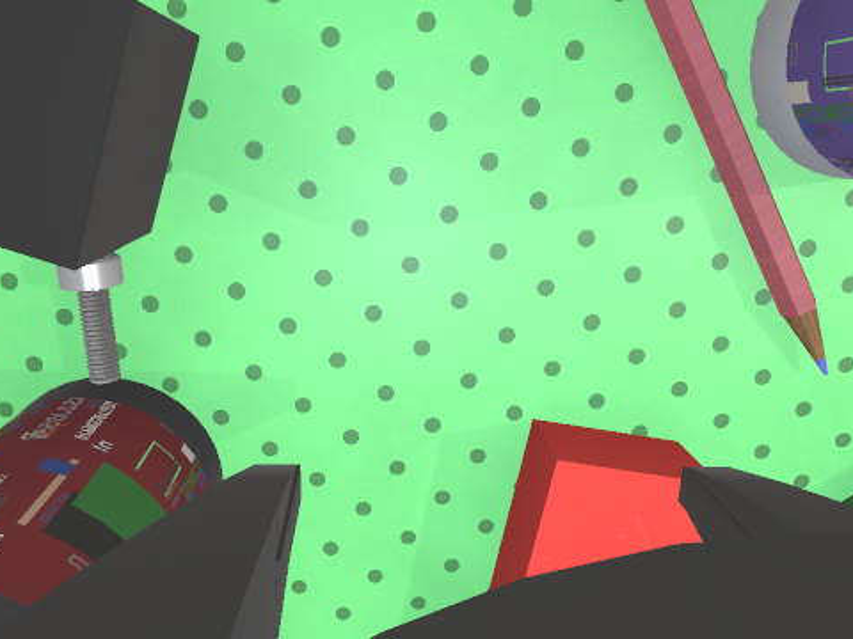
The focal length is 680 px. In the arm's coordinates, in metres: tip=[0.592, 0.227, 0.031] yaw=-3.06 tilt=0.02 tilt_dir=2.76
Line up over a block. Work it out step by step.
Block: pixel (590, 499)
Spot straight below the gripper: (441, 349)
Offset right in the image ≈ 0.037 m
Offset up in the image ≈ -0.031 m
Image right, in the arm's axes = (cos(yaw), sin(yaw)) = (cos(-3.06), sin(-3.06)) = (-0.997, -0.082)
Image up, in the arm's axes = (-sin(yaw), cos(yaw)) = (0.082, -0.997)
Move = offset right × image right + offset up × image up = 0.037 × (-0.997, -0.082) + (-0.031) × (0.082, -0.997) = (-0.039, 0.028) m
New position = tip + move = (0.592, 0.227) + (-0.039, 0.028) = (0.553, 0.255) m
Length of the move = √((-0.039)² + 0.028²) = 0.048 m
Lined up already (within 0.02 m)? 0.048 ≥ 0.02, so no
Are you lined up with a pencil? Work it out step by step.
Pencil: pixel (738, 167)
Spot straight below the gripper: (441, 349)
Offset right in the image ≈ 0.070 m
Offset up in the image ≈ 0.049 m
Image right, in the arm's axes = (cos(yaw), sin(yaw)) = (cos(-3.06), sin(-3.06)) = (-0.997, -0.082)
Image up, in the arm's axes = (-sin(yaw), cos(yaw)) = (0.082, -0.997)
Move = offset right × image right + offset up × image up = 0.070 × (-0.997, -0.082) + 0.049 × (0.082, -0.997) = (-0.066, -0.055) m
New position = tip + move = (0.592, 0.227) + (-0.066, -0.055) = (0.526, 0.172) m
Length of the move = √((-0.066)² + (-0.055)²) = 0.086 m
Lined up (within 0.02 m)? 0.086 ≥ 0.02, so no
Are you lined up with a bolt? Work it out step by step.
Bolt: pixel (96, 313)
Spot straight below the gripper: (441, 349)
Offset right in the image ≈ -0.087 m
Offset up in the image ≈ 0.013 m
Image right, in the arm's axes = (cos(yaw), sin(yaw)) = (cos(-3.06), sin(-3.06)) = (-0.997, -0.082)
Image up, in the arm's axes = (-sin(yaw), cos(yaw)) = (0.082, -0.997)
Move = offset right × image right + offset up × image up = -0.087 × (-0.997, -0.082) + 0.013 × (0.082, -0.997) = (0.088, -0.006) m
New position = tip + move = (0.592, 0.227) + (0.088, -0.006) = (0.680, 0.221) m
Length of the move = √(0.088² + (-0.006)²) = 0.088 m
Lined up (within 0.02 m)? 0.088 ≥ 0.02, so no
